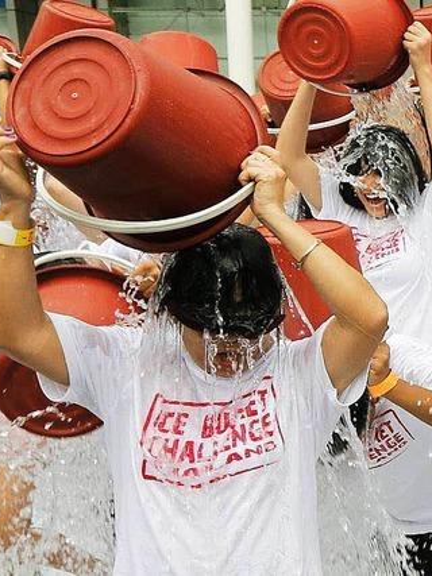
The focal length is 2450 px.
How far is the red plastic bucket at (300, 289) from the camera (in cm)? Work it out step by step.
Opposite edges: (299, 220), (322, 324)
True span ≈ 22.5 cm
Span in the image = √((322 − 299)² + (324 − 220)²) = 107 px
Depth = focal length × true span ÷ span in the image = 2450 × 22.5 ÷ 107 = 515.2 cm
